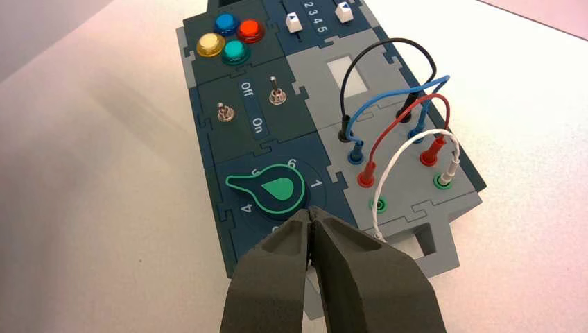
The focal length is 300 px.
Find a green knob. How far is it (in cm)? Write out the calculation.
Position in the image: (277, 189)
Edges: (255, 203), (284, 164)
Apparent size = √((284 - 255)² + (203 - 164)²) = 49 px
Real size ≈ 3.8 cm
Distance from the camera = focal length × real size / apparent size = 300 × 3.8 / 49 = 23.3 cm
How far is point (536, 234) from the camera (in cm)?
28.9
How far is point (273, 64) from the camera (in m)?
0.307
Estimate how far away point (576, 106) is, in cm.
33.7
